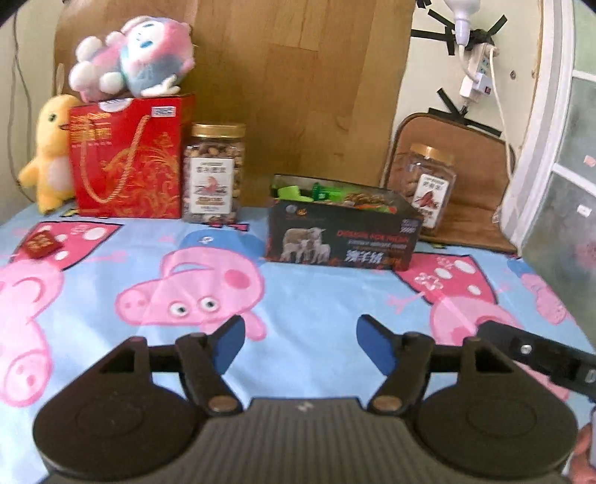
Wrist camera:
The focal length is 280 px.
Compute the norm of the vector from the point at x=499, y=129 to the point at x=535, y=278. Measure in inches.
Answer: 14.3 inches
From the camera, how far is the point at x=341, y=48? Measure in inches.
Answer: 15.5 inches
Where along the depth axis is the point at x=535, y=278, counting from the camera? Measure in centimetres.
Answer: 42.6 centimetres
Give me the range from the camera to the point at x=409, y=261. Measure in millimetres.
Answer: 365 millimetres
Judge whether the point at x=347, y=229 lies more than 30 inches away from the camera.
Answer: No
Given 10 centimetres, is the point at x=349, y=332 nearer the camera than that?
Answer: No
